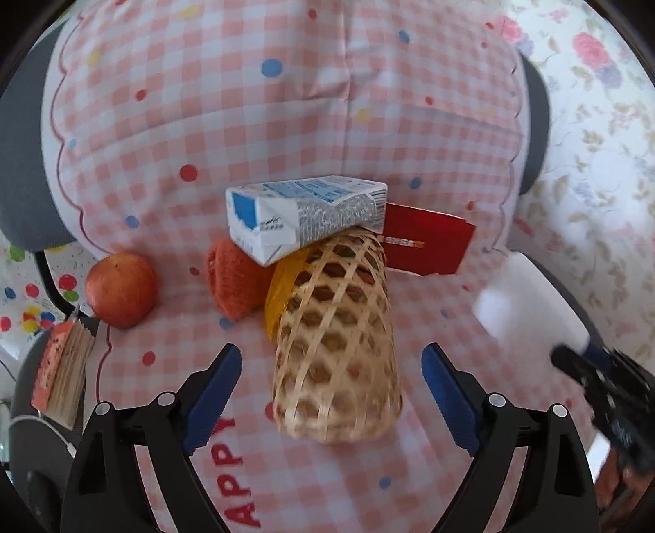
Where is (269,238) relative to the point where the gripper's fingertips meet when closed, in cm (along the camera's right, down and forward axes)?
(-3.4, -5.8, 0.7)

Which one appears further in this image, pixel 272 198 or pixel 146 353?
pixel 146 353

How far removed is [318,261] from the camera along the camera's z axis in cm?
15.7

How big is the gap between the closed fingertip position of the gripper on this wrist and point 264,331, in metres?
0.092

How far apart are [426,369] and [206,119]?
0.203 meters

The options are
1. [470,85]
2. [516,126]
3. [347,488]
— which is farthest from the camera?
[516,126]

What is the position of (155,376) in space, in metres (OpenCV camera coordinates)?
(-0.146, 0.081, 0.163)

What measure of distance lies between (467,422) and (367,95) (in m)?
0.224

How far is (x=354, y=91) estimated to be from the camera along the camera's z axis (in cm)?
16.2

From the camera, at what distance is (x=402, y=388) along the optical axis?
0.174m

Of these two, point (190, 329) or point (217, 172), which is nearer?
point (217, 172)

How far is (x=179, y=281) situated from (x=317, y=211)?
0.612 ft

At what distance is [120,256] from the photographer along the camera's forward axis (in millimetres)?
183

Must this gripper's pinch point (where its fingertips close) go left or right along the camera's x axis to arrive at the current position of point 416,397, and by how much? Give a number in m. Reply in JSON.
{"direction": "right", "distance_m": 0.066}

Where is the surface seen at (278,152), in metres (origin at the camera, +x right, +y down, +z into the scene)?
(-0.040, -0.098, 0.174)

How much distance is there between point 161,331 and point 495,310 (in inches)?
11.71

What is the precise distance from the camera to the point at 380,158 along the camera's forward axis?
21.3cm

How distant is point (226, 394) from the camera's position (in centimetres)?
9.0

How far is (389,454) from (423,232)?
0.207 meters

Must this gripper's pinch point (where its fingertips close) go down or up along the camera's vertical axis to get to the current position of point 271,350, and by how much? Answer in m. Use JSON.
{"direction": "down", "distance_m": 0.021}

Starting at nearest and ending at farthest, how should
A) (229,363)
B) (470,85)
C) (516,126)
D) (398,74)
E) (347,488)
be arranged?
(229,363)
(347,488)
(398,74)
(470,85)
(516,126)

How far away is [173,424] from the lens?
2.29 inches

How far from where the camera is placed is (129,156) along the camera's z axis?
5.19 inches

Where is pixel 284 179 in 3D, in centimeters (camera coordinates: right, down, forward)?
(-3.8, -8.2, 19.5)

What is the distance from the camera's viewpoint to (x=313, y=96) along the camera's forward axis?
0.504ft

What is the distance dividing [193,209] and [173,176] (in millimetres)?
35

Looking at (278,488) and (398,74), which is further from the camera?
(398,74)
